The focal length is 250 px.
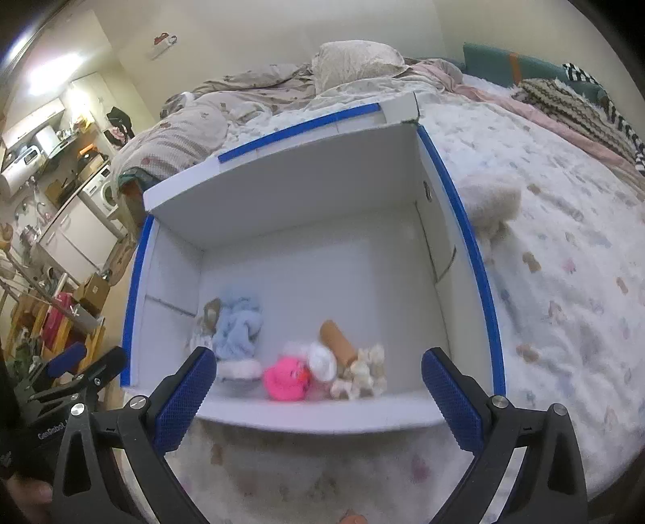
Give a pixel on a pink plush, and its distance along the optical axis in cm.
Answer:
(284, 379), 21.9 cm

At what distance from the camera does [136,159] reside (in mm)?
438

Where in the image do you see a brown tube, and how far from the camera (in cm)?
(338, 340), 24.0 cm

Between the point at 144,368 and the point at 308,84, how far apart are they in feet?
4.70

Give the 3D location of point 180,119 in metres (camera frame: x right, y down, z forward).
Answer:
(-0.487, -0.554, 0.624)

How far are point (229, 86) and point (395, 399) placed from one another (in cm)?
165.4

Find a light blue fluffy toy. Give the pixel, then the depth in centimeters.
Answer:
(237, 326), 25.4 centimeters

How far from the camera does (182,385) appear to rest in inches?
2.94

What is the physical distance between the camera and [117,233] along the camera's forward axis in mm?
2075

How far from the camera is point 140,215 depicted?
0.58 m

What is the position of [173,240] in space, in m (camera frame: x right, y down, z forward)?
(-0.211, -0.056, 0.307)

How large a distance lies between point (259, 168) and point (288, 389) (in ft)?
0.73

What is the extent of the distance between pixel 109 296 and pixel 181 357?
6.694 ft

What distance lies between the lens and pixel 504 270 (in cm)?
24.1

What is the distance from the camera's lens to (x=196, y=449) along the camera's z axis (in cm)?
22.7

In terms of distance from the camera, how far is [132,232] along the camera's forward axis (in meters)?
0.63

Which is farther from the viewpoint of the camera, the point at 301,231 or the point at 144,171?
the point at 144,171

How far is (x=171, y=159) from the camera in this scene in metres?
0.51

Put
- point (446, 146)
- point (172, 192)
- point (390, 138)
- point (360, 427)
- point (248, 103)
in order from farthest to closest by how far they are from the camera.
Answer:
point (248, 103), point (446, 146), point (172, 192), point (390, 138), point (360, 427)

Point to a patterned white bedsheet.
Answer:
(565, 282)

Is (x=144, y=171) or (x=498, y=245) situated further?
(x=144, y=171)
